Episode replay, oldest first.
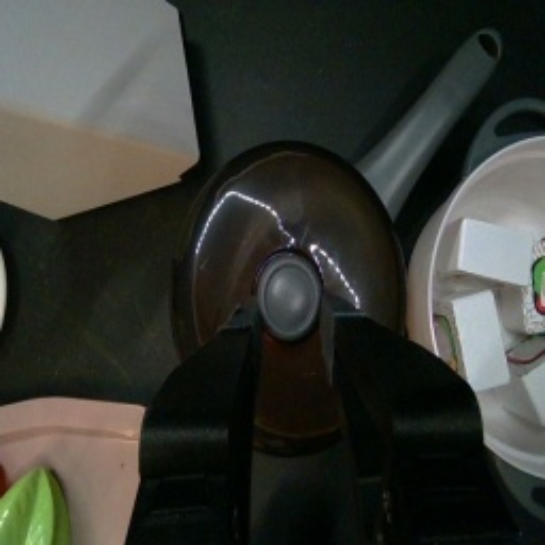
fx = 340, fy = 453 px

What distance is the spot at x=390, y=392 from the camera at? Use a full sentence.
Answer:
The photo places the spot at x=390, y=392 at a depth of 7.5 cm.
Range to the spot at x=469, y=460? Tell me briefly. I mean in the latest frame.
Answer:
The spot at x=469, y=460 is at a depth of 7.1 cm.
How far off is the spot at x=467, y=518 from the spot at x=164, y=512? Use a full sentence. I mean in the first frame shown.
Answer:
The actual distance between the spot at x=164, y=512 and the spot at x=467, y=518 is close to 5.9 cm.
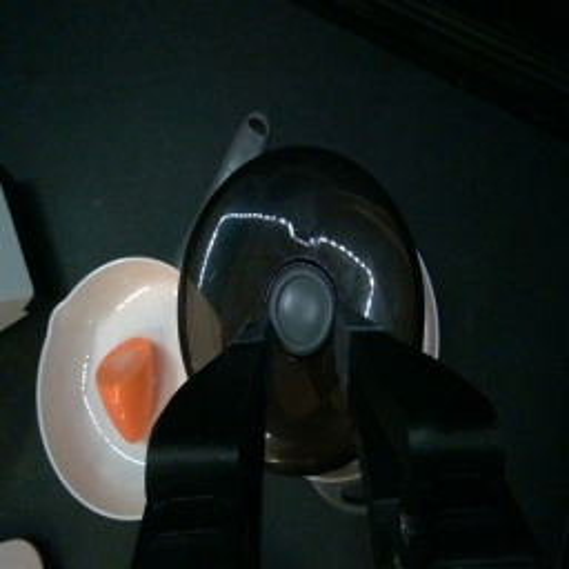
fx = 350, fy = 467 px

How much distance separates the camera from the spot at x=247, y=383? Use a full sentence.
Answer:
Looking through the camera, the spot at x=247, y=383 is about 9.0 cm away.
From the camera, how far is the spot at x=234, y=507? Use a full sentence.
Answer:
Seen from the camera, the spot at x=234, y=507 lies at a depth of 7.1 cm.
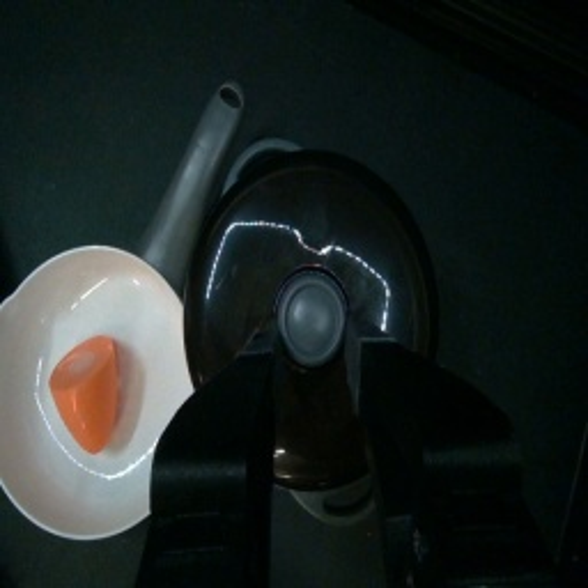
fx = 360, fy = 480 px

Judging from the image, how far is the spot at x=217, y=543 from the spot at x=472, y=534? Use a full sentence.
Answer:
The distance of the spot at x=217, y=543 from the spot at x=472, y=534 is about 4.8 cm.
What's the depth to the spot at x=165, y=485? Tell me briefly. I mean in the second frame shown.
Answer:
The camera depth at the spot at x=165, y=485 is 7.1 cm.
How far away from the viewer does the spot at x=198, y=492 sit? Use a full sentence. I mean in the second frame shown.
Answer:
Measured from the camera, the spot at x=198, y=492 is 7.1 cm away.
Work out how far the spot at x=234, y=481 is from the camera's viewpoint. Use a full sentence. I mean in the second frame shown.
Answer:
The estimated depth of the spot at x=234, y=481 from the camera is 7.1 cm.
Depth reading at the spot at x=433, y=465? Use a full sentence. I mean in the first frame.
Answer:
From the lens, the spot at x=433, y=465 is about 7.1 cm away.
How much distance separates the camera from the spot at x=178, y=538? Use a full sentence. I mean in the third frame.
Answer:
Seen from the camera, the spot at x=178, y=538 lies at a depth of 6.9 cm.
